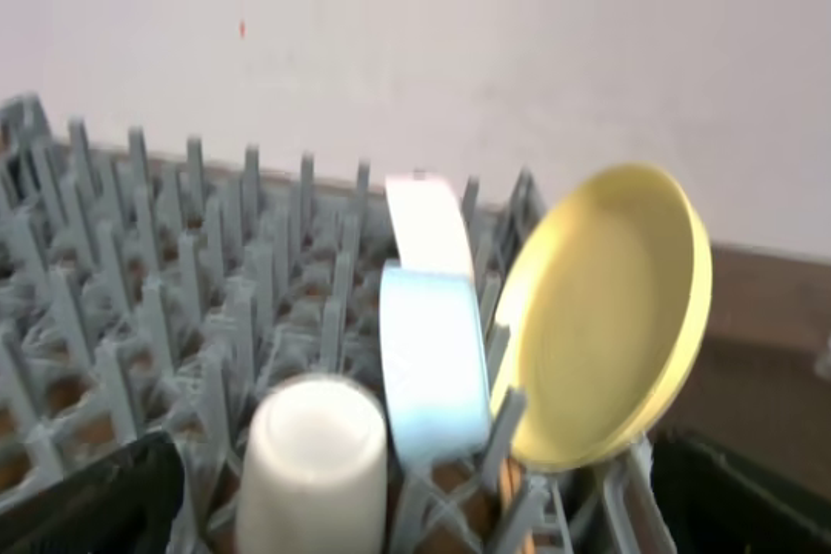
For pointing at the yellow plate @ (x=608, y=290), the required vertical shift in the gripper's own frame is down.
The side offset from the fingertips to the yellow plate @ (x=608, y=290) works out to 11.9 cm right.
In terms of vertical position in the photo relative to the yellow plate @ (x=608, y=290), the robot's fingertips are further down.
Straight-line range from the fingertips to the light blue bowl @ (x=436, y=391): 14.0 cm.
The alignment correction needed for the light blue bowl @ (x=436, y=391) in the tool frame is 1.2 cm right and 7.8 cm down.
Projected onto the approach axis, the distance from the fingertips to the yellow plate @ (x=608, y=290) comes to 19.6 cm.
